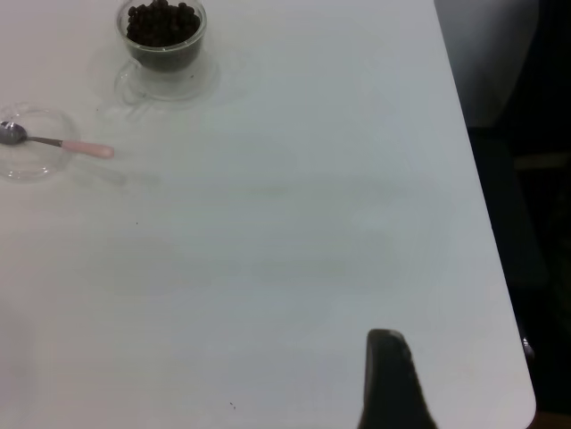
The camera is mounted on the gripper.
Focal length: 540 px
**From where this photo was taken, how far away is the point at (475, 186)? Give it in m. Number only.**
0.533

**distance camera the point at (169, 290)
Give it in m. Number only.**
0.466

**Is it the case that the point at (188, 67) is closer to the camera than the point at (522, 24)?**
Yes.

